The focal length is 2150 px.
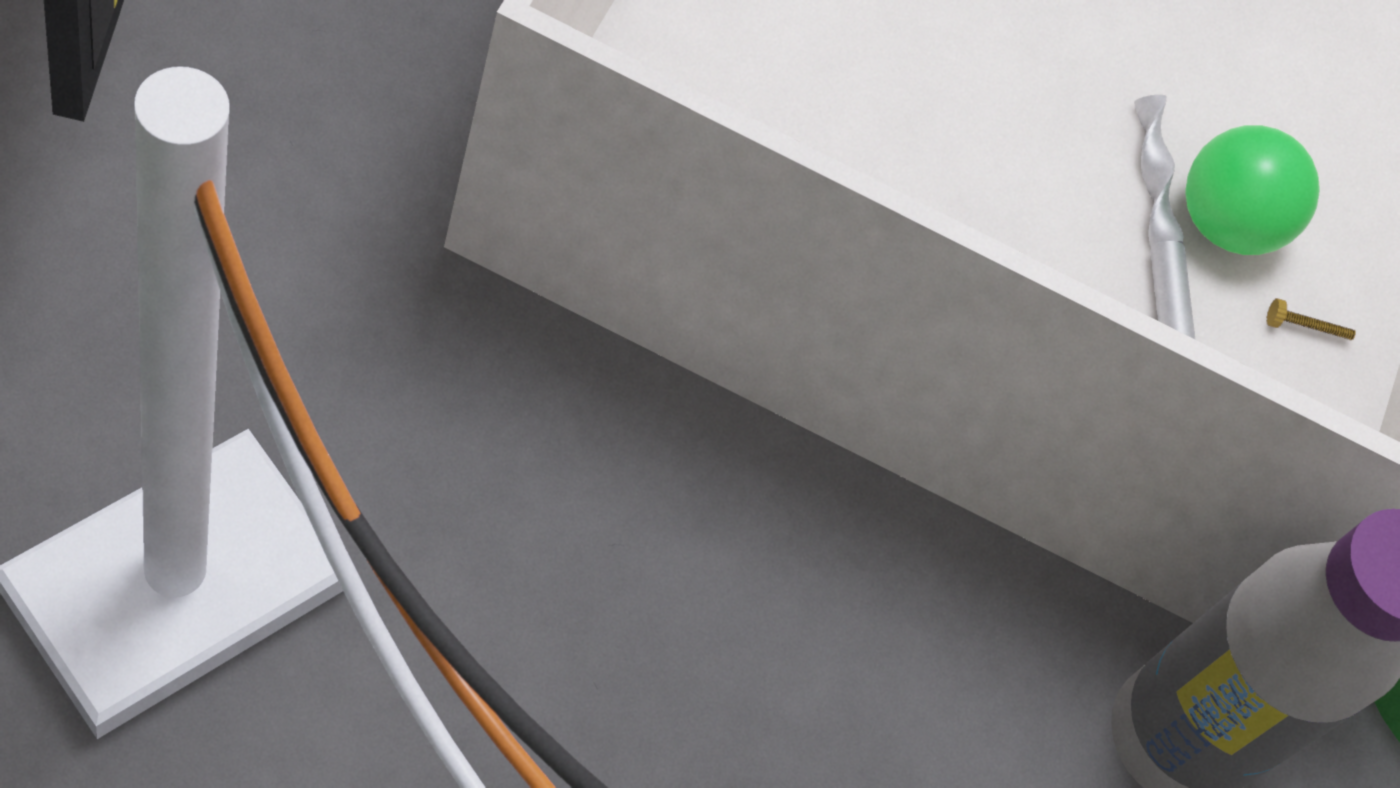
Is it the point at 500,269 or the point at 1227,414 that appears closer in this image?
the point at 1227,414

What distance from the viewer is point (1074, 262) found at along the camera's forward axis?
0.704 m

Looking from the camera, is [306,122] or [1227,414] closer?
[1227,414]

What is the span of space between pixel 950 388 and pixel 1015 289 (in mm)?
56

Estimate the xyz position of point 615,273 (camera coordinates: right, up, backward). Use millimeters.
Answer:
(-25, 35, -631)

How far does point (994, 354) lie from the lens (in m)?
0.586

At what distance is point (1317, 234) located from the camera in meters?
0.732

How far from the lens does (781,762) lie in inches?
23.88

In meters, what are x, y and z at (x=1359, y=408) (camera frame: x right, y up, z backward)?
(0.216, -0.005, -0.703)

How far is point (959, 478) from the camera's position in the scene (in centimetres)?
64.4

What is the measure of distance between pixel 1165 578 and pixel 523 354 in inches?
8.03

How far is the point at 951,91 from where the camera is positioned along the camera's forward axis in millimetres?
725

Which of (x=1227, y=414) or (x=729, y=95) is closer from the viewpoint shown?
(x=1227, y=414)

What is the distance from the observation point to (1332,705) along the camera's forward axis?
548 mm

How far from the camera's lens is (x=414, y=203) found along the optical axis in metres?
0.662

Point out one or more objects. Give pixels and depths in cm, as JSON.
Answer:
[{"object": "ball", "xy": [1252, 189], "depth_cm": 68.6}]

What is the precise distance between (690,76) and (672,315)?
0.105 meters

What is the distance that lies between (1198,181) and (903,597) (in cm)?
17.5
